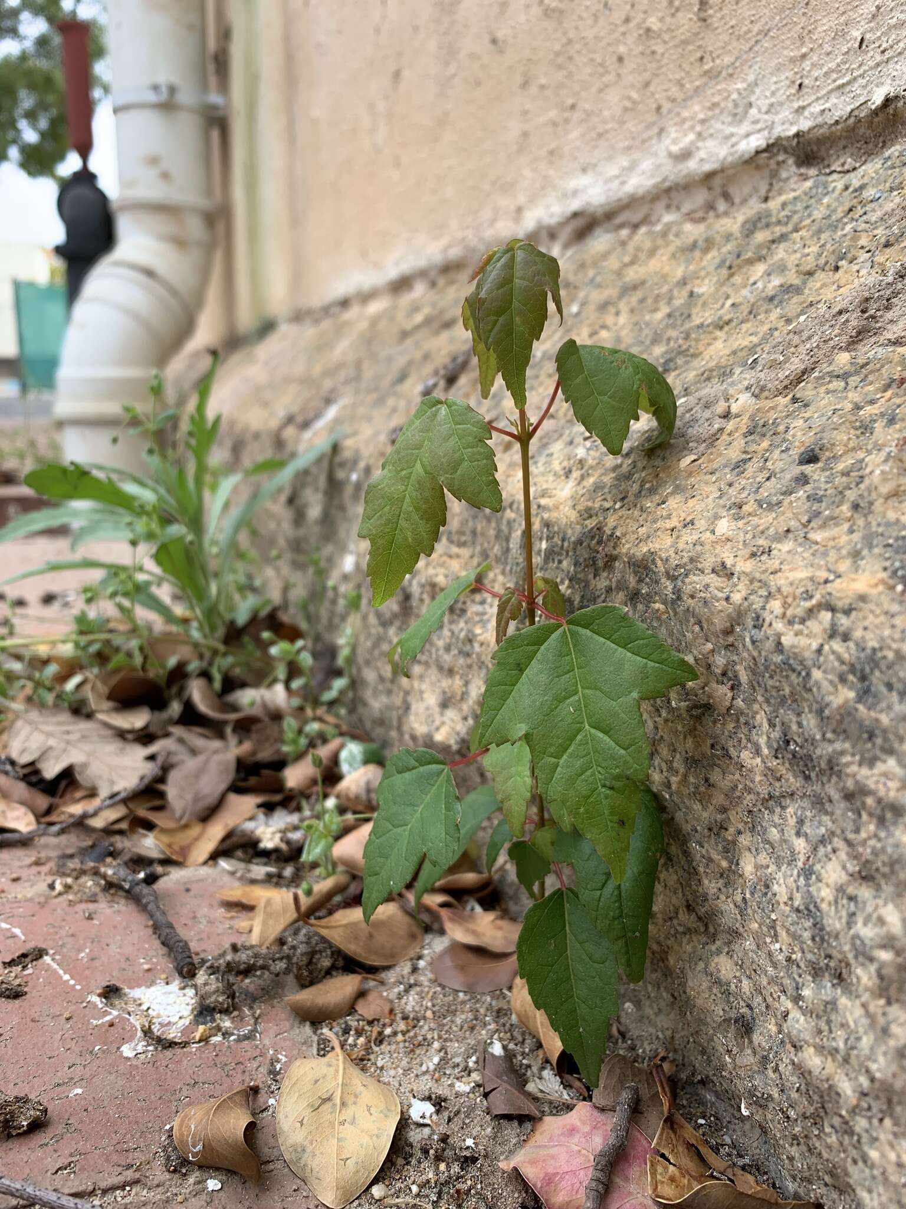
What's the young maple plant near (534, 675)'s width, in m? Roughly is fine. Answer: Something like 0.08 m.
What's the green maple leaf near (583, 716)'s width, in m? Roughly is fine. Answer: Something like 0.06 m.
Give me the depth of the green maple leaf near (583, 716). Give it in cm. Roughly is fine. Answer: 33 cm or so.
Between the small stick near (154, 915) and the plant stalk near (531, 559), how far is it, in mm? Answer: The distance is about 175 mm.
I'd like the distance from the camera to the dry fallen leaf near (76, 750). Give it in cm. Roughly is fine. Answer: Roughly 54 cm.
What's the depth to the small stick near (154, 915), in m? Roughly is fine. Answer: The depth is 0.43 m.
